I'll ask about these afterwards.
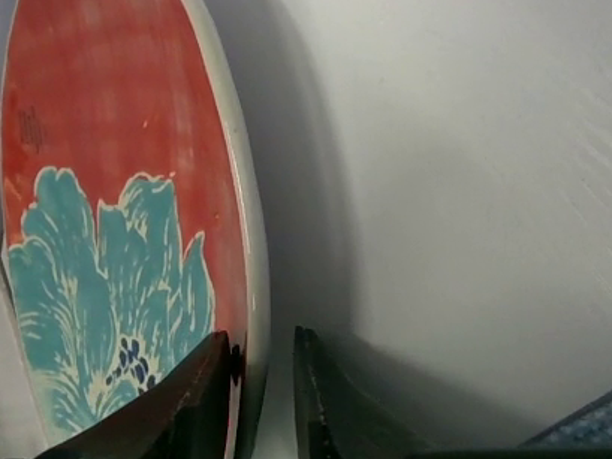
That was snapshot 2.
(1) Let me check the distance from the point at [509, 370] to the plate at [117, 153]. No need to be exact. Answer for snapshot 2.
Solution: About 16 cm, straight-line.
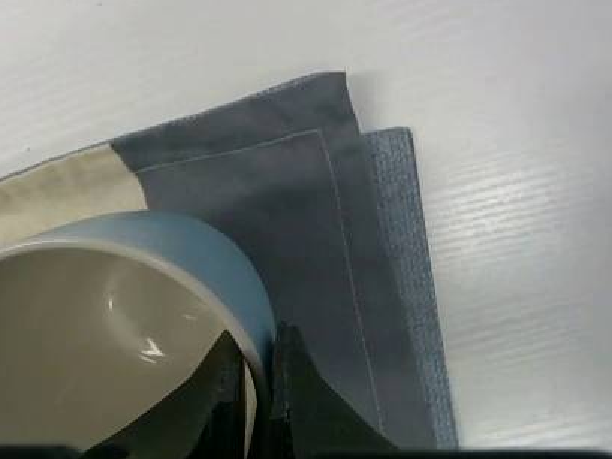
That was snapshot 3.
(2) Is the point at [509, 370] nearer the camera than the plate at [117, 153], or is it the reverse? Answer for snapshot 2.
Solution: the point at [509, 370]
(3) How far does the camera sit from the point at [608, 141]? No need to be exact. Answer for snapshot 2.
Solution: The camera is 9 cm from the point at [608, 141].
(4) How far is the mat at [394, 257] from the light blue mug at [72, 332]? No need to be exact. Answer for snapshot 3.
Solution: My estimate is 13 cm.
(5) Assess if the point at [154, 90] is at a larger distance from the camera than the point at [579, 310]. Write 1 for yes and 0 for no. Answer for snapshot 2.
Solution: 1
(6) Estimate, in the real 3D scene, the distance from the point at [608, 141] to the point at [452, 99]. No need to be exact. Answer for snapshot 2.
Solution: My estimate is 3 cm.
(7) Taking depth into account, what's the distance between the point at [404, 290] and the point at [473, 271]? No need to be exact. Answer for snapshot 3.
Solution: About 3 cm, straight-line.
